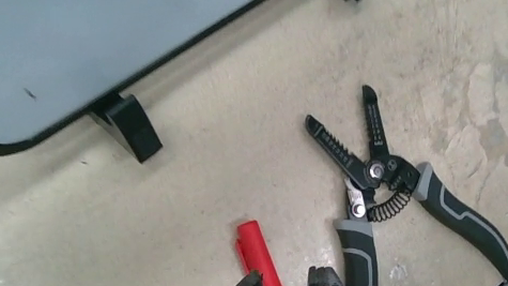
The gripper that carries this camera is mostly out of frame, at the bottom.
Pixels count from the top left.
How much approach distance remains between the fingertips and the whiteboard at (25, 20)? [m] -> 0.050 m
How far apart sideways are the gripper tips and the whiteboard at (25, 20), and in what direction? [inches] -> 3.1 in left
